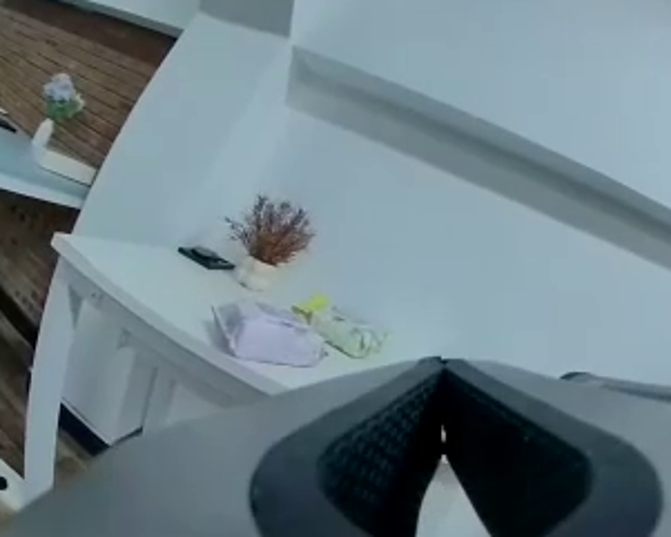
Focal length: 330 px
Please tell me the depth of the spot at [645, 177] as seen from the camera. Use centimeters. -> 71.5
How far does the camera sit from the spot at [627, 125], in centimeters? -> 71.7
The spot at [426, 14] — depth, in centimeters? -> 84.5
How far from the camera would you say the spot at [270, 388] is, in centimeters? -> 49.2
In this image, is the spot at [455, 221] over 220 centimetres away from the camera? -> no
